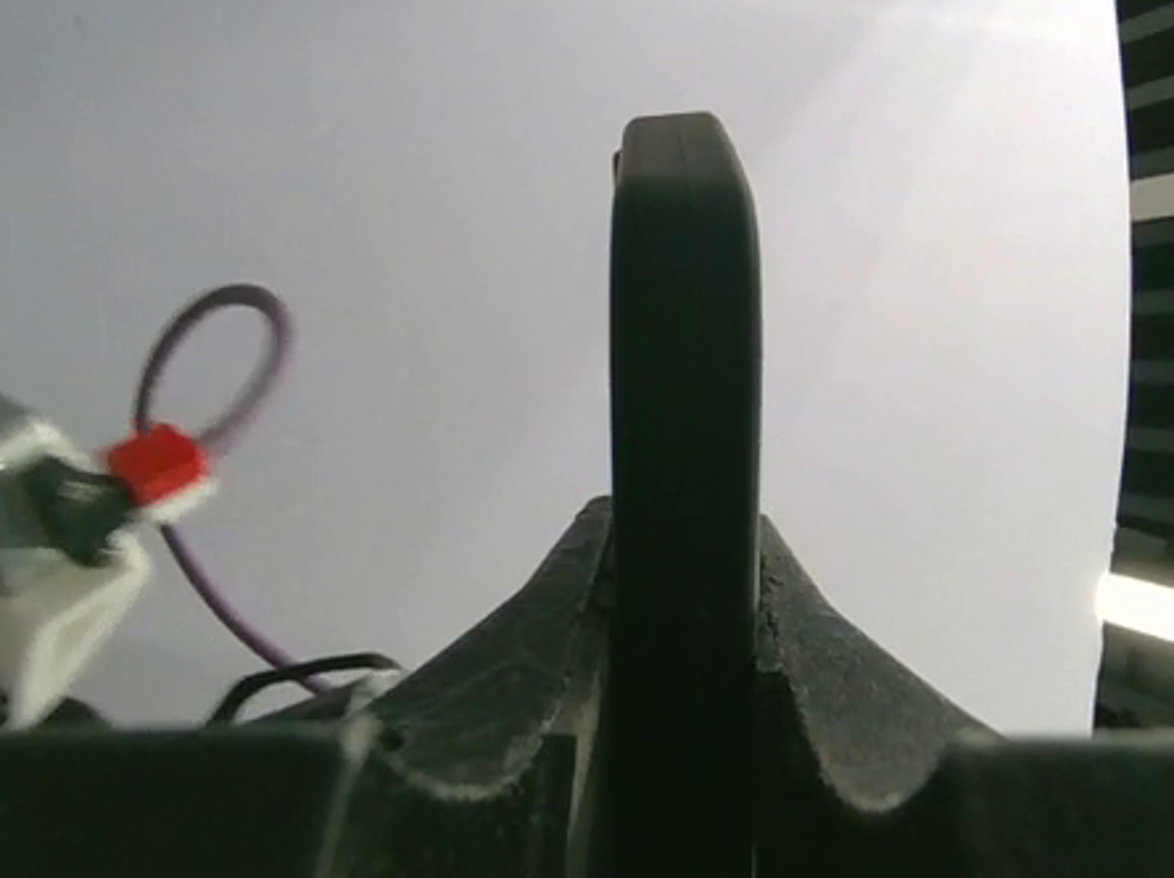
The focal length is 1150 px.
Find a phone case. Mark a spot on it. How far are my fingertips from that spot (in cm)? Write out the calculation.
Where the fingertips would meet: pixel (681, 529), depth ≈ 14.9 cm
Phone case: pixel (684, 436), depth ≈ 9.2 cm
Ahead = object depth − fingertip depth = 9.2 − 14.9 = -5.7 cm
Right of the fingertips ≈ 0.1 cm
Down from the fingertips ≈ -1.4 cm
Total distance = √(ahead² + right² + down²) = √((-5.7)² + 0.1² + (-1.4)²) = 5.9 cm
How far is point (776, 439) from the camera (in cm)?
87.8
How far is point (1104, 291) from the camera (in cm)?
96.8
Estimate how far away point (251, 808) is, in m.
0.033
